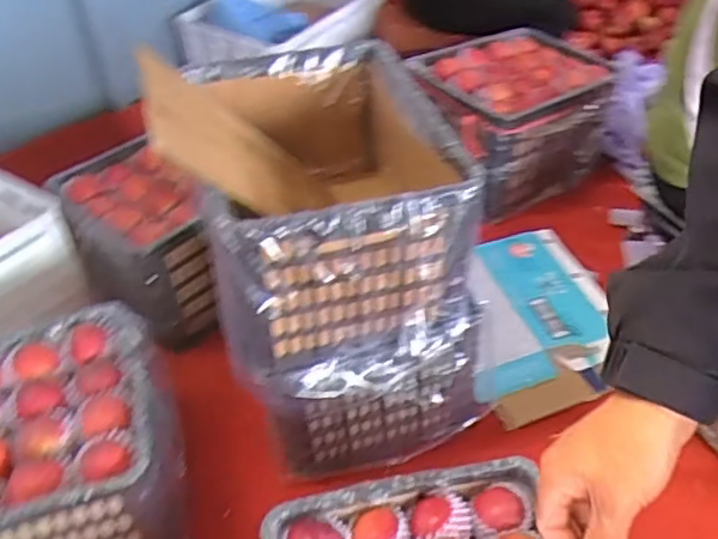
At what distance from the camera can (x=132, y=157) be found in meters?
1.662

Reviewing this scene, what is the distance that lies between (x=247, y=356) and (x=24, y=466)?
0.359 m

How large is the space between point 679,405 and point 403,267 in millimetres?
690

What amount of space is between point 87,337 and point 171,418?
22.5cm

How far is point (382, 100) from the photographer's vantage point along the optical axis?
1.416 m

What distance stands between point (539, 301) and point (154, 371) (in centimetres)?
87.1

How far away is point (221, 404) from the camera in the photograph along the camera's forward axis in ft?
4.722

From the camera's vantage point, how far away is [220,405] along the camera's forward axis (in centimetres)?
143.7

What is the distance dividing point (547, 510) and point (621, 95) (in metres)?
1.946

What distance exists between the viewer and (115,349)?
4.056 feet

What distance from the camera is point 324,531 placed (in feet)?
3.113

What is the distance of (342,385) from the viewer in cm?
114.3

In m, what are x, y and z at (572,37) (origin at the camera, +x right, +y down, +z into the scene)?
(0.806, -0.875, 2.633)

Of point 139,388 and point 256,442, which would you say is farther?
point 256,442

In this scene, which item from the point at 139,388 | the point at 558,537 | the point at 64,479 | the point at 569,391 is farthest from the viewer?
the point at 569,391

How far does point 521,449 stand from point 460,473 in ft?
1.344

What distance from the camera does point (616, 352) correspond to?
16.41 inches

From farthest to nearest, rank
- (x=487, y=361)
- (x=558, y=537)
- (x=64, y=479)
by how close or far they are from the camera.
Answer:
(x=487, y=361) > (x=64, y=479) > (x=558, y=537)

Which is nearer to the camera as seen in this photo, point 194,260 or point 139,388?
point 139,388

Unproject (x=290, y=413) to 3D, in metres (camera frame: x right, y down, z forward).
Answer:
(-0.112, 0.237, 1.173)

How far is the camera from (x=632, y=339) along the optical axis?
40.5 centimetres

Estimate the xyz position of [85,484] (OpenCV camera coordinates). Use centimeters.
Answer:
(-37.9, 29.9, 100.9)

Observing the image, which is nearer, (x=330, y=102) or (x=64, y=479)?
(x=64, y=479)
